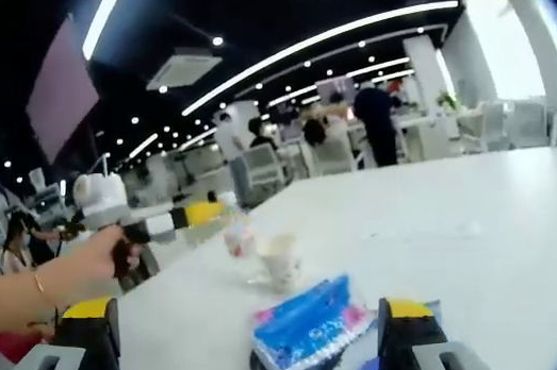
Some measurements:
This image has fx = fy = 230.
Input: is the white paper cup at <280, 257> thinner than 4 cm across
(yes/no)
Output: no
